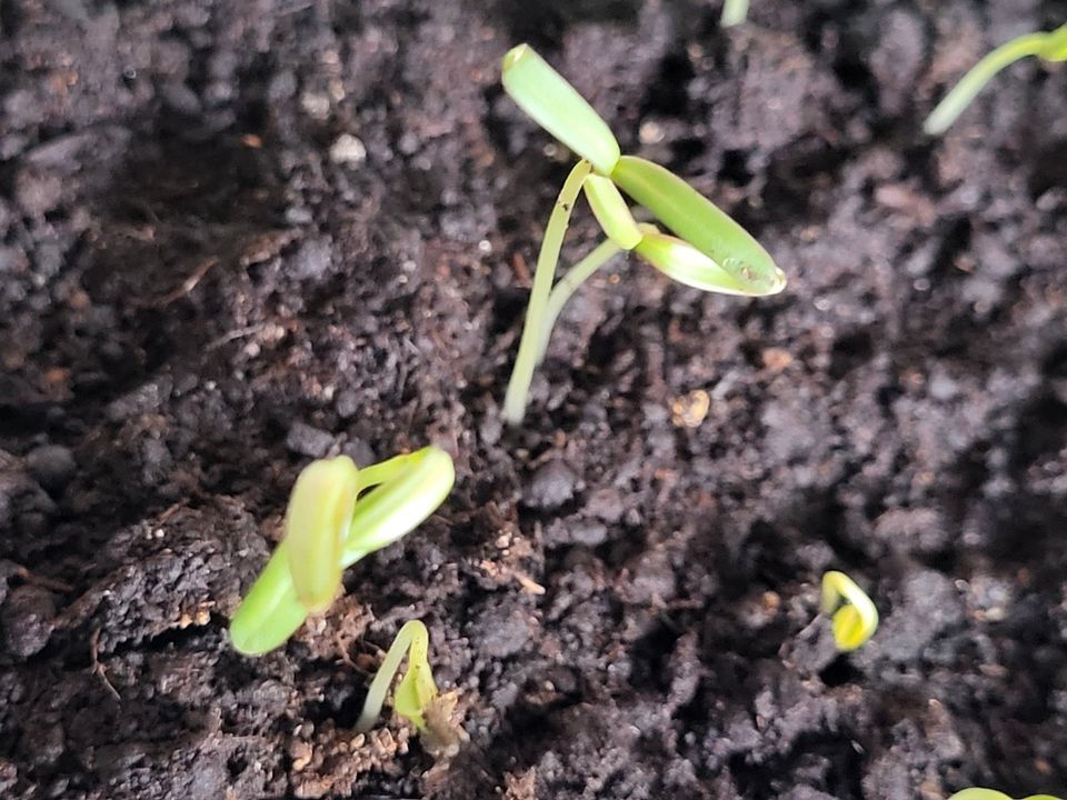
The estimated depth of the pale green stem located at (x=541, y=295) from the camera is 15.7 centimetres.
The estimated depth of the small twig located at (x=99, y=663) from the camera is 14.8 centimetres.
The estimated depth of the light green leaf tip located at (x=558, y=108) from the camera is 13.9 centimetres.
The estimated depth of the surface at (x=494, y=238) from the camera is 18.4 centimetres.
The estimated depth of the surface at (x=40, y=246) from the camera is 17.2 centimetres.
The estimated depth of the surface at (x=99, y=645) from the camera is 14.8 centimetres.
